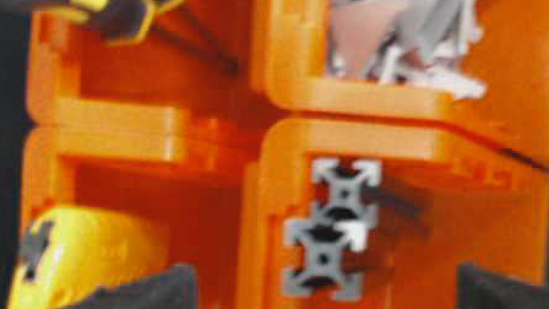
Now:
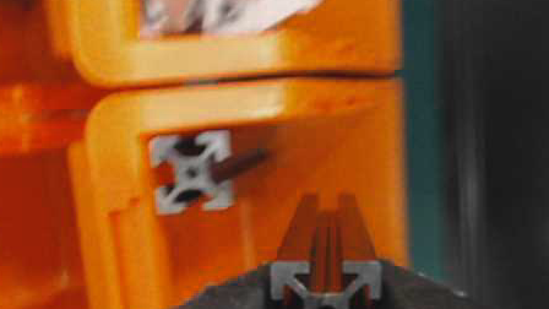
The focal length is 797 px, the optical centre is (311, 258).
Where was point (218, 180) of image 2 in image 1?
[366, 203]
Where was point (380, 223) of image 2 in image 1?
hidden
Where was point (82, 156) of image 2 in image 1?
[255, 170]
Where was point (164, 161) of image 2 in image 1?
[323, 179]
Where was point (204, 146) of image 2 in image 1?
[359, 171]
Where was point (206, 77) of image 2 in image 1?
[371, 115]
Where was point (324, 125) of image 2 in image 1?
[474, 206]
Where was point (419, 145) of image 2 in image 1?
out of view
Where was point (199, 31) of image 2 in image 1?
[373, 83]
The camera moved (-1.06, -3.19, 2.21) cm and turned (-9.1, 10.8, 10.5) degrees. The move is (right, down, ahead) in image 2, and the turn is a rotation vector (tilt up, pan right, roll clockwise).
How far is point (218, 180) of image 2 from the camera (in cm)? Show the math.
In image 1: (366, 203)
Lens distortion: small
Corrected for the turn = (366, 203) rotated by (9.1, -10.8, -10.5) degrees = (192, 77)
Parallax in y = 77 − 180 = -103 px
Pixels from centre = 77 − 258 = -181 px
Depth = (focal length × move down − pixels from centre × move ahead) / parallax = (797 × (-3.19) − (-181) × 2.21) / (-103) = (-2542.43 − (-400.01)) / (-103) = -2142.42 / (-103) = 20.8 cm
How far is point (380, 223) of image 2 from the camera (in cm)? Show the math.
In image 1: hidden, so can't triangulate
Depth by eye ≈ 34.4 cm
